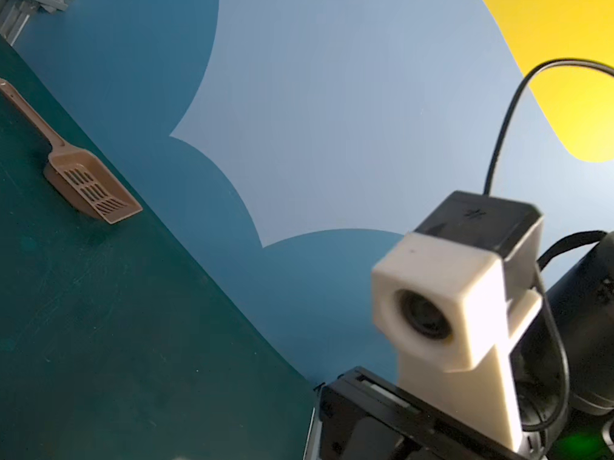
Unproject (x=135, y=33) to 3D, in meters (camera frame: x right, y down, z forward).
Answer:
(-0.235, -0.245, 0.604)

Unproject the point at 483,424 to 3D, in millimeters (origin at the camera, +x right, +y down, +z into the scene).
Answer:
(67, 70, 147)

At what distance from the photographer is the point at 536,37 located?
0.547m

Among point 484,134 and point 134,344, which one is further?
point 484,134

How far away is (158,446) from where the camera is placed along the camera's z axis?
356 millimetres

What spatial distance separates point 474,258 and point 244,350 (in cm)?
49.9

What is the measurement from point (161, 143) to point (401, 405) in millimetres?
567

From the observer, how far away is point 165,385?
41.2 centimetres

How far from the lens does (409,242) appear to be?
0.415ft

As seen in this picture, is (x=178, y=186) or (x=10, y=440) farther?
(x=178, y=186)

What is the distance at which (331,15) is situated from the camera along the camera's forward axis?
1.871ft

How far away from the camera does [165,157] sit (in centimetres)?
63.7

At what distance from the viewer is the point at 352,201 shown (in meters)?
0.620

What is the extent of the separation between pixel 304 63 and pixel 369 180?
0.561 ft

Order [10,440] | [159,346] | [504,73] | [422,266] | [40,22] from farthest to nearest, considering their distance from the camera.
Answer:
[40,22], [504,73], [159,346], [10,440], [422,266]

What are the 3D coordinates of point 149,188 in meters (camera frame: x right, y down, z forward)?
(-0.247, -0.054, 0.651)

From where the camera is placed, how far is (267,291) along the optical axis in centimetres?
66.7

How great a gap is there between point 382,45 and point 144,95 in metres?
0.337

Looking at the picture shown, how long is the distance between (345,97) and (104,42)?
1.128ft

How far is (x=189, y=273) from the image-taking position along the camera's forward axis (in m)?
0.578

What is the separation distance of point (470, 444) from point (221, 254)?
21.82 inches

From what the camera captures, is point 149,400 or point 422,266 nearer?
point 422,266

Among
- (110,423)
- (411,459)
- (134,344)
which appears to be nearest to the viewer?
(411,459)
